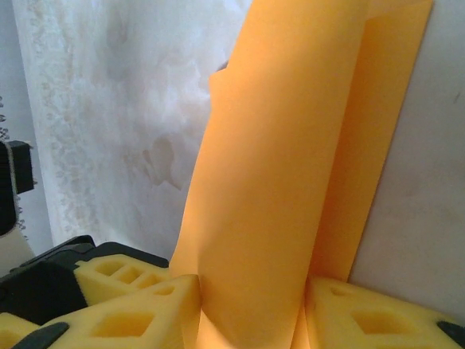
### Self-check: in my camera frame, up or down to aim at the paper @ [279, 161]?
up

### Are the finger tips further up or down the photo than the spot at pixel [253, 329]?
up

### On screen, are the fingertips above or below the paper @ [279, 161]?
below

